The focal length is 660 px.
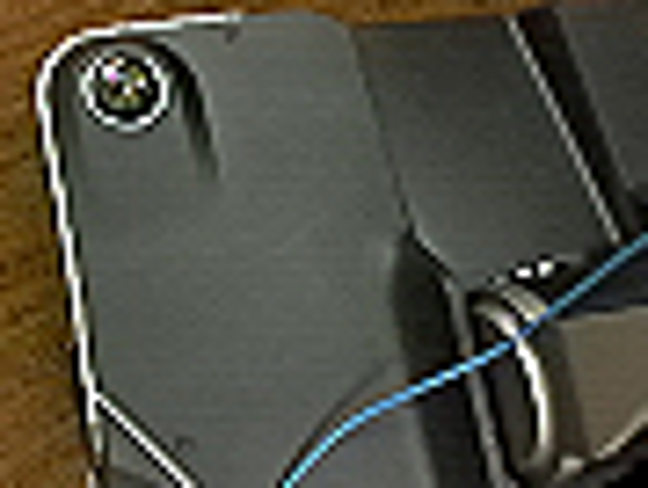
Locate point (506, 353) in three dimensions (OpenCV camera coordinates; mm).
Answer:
(102, 61, 365)

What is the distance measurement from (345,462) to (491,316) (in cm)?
12.1

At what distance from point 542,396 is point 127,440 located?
0.785 feet

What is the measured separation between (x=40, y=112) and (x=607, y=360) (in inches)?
14.62

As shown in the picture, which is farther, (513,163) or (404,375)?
(513,163)

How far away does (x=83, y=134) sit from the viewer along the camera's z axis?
436 mm

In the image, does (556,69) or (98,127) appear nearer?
(98,127)

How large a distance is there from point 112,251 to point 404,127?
0.240m

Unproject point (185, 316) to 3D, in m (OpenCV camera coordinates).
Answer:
(-0.086, 0.046, 0.418)

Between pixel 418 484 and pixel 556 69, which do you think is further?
pixel 556 69

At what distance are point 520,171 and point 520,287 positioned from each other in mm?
169

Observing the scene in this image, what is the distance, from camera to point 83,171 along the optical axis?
0.430m

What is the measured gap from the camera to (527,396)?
356mm

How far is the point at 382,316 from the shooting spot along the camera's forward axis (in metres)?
0.436

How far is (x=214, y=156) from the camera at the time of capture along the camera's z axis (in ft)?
1.482

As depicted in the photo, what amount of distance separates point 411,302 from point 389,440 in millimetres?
94

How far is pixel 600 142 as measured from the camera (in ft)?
1.760

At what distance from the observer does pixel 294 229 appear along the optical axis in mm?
447

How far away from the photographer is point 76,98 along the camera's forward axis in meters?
0.441

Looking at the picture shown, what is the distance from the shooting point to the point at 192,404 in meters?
0.402

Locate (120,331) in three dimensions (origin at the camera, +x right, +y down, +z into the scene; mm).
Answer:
(-124, 54, 410)
